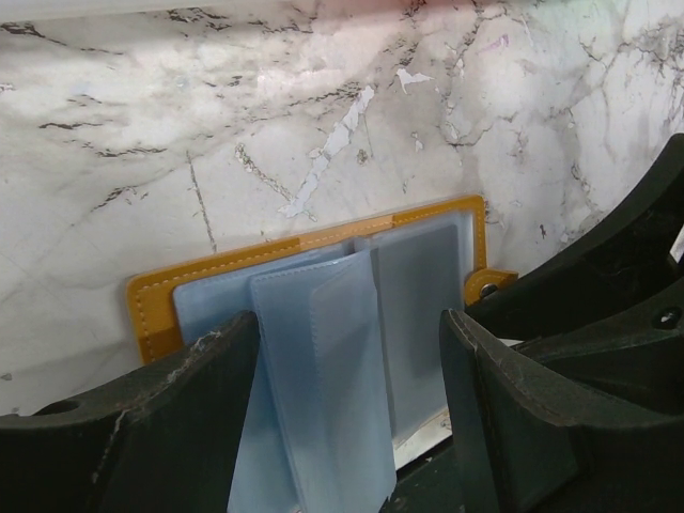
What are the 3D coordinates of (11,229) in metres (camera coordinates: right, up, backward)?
(-0.082, 0.007, -0.120)

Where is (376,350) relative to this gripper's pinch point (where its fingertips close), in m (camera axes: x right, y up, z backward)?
(0.011, -0.016, -0.032)

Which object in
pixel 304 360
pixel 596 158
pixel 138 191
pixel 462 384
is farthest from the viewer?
pixel 596 158

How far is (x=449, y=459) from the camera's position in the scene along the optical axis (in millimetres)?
243

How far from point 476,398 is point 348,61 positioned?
0.418 ft

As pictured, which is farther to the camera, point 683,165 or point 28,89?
point 683,165

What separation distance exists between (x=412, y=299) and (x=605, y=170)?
0.19 m

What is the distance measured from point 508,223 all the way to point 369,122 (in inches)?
4.13

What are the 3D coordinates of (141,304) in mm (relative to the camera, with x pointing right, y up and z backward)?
(-59, -14, -139)

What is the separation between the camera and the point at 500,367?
0.09 metres

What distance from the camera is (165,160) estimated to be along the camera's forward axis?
13.8 cm

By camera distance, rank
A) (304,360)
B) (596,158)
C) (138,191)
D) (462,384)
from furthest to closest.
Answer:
(596,158), (304,360), (138,191), (462,384)

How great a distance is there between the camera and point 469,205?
0.714 feet

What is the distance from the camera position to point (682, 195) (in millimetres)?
170

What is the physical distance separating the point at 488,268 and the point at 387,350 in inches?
2.87

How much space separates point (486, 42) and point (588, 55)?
97 mm

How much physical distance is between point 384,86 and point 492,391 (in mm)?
132

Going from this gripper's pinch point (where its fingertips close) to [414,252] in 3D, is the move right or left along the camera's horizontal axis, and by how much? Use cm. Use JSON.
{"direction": "right", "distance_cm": 2.8}

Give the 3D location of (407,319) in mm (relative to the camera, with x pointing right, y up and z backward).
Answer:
(29, -27, -199)

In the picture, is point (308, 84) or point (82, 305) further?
point (308, 84)

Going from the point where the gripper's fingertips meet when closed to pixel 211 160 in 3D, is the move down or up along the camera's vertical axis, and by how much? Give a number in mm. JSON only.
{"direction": "up", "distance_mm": 50}

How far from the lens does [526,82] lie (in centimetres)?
23.3

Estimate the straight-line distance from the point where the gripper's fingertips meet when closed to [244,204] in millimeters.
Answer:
51

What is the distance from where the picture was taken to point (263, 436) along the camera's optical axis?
16.1 cm

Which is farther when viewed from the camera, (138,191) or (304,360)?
(304,360)

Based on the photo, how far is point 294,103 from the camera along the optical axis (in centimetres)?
16.0

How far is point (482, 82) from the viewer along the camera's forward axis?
21.4 cm
